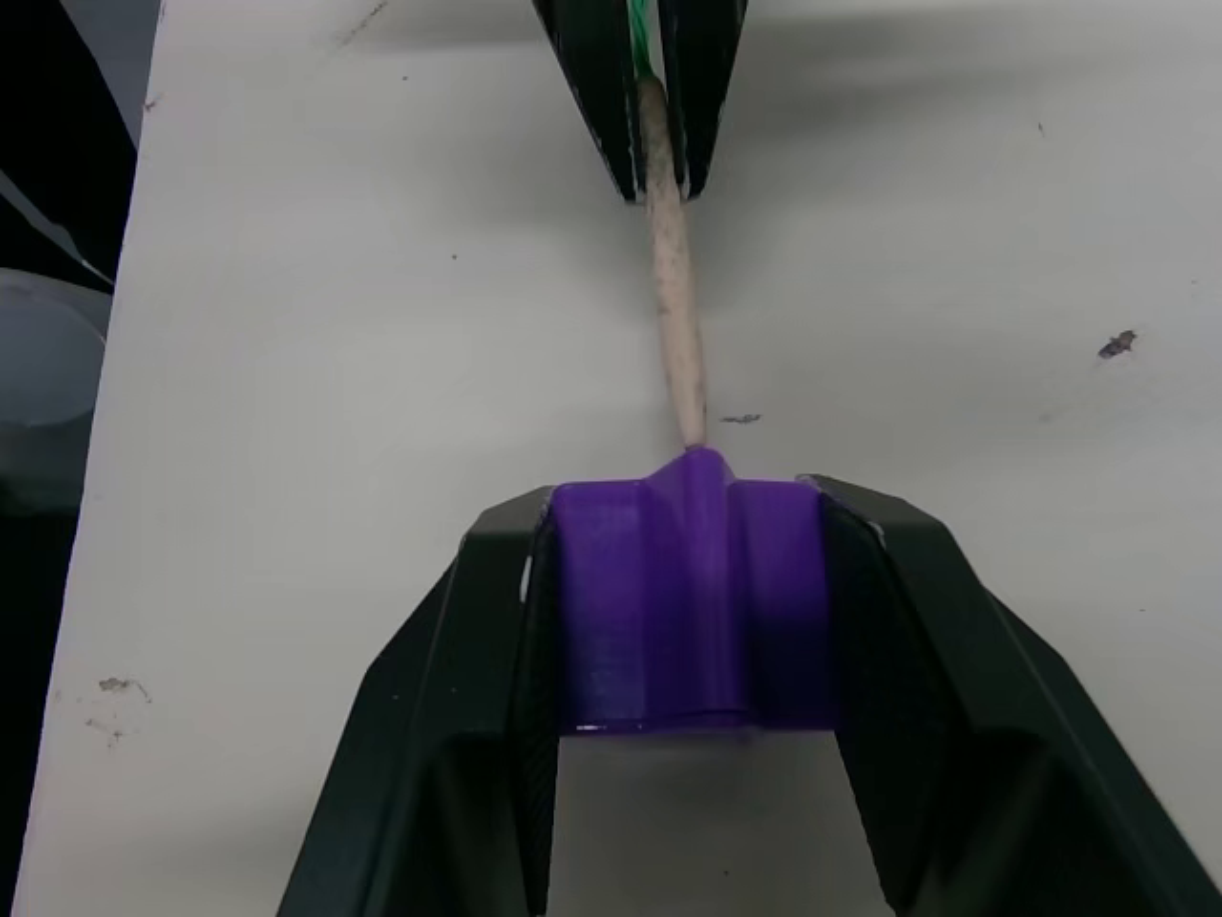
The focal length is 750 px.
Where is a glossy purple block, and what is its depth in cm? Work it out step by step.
Pixel: (694, 591)
Endpoints: (686, 454), (698, 728)
Apparent span = √((698 - 686)² + (728 - 454)²) = 274 px
True span ≈ 2.9 cm
Distance = focal length · true span / apparent span = 750 · 2.9 / 274 = 7.9 cm
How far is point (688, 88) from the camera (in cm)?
9.4
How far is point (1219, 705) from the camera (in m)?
0.096
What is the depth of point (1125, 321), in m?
0.122
